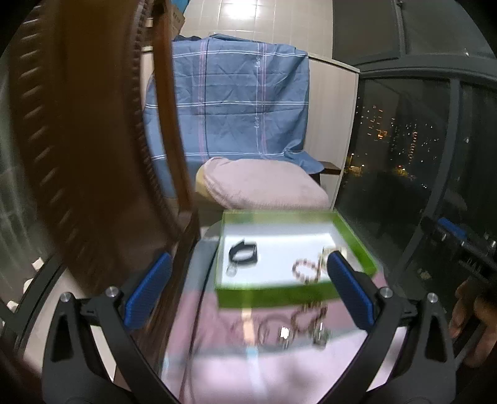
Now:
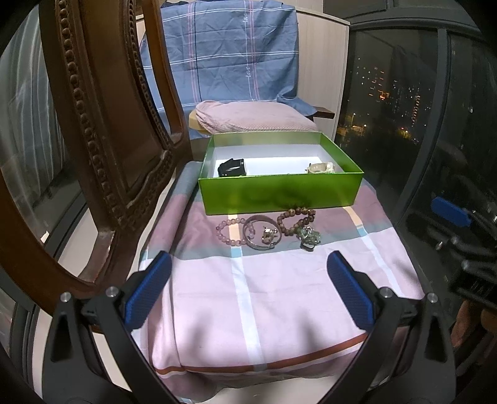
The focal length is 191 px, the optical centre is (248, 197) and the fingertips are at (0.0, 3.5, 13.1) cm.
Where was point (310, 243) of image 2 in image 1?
[321, 339]
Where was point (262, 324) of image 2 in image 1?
out of view
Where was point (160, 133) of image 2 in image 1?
[166, 220]
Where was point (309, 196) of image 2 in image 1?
[322, 290]
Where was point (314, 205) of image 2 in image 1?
[327, 297]
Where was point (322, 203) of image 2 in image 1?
[334, 296]
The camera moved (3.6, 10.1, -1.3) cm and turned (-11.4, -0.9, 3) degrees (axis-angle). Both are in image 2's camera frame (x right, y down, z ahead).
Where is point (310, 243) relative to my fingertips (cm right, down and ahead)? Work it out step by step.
Match in image 1: (321, 339)
Lens distortion: too large to triangulate
Depth ≈ 26.1 cm
Right of the camera ≈ 8.9 cm
Down from the camera ≈ 6.7 cm
From the fingertips = (right, down, depth) − fingertips = (8.9, 6.7, 26.1) − (0.0, 3.5, 13.1) = (8.9, 3.2, 13.0) cm
Would the fingertips close on that exact spot? no
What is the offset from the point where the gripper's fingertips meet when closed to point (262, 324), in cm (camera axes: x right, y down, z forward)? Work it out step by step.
Match in image 1: out of view, so can't triangulate
Depth ≈ 17.5 cm
Right of the camera ≈ 1.6 cm
Down from the camera ≈ 14.0 cm
From the fingertips = (right, down, depth) − fingertips = (1.6, 14.0, 17.5) − (0.0, 3.5, 13.1) = (1.6, 10.5, 4.4) cm
Would the fingertips close on that exact spot? no
